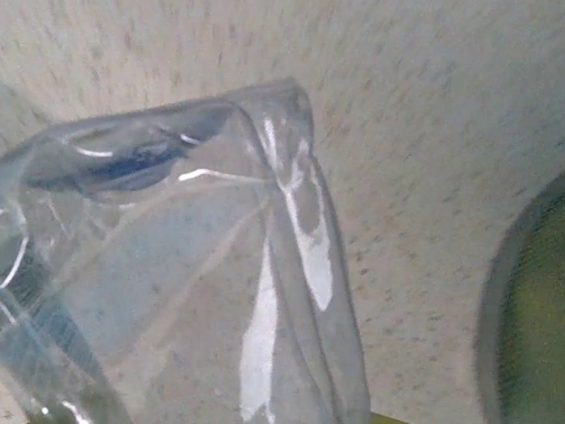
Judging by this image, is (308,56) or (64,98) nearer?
(64,98)

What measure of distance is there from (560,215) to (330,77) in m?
0.124

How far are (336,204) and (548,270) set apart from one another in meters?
0.096

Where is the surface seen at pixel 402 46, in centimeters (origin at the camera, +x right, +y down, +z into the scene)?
(5.8, -8.1, 26.0)

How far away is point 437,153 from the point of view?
26.3 cm

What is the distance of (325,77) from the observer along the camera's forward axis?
251 mm

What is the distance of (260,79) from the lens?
0.799 ft

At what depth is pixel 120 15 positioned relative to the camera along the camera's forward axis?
0.230 meters

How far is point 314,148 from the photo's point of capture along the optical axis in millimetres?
249

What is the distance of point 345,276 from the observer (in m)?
0.247

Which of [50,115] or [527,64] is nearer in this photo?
[50,115]

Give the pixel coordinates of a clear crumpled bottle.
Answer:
(195, 312)

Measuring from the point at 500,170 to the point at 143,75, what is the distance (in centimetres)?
18.2

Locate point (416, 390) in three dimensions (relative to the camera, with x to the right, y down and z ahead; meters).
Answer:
(0.066, 0.089, 0.257)

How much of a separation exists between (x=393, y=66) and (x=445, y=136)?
1.71 inches

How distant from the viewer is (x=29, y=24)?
0.221 metres

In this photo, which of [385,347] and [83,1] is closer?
[83,1]

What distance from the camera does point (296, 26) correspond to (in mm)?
248
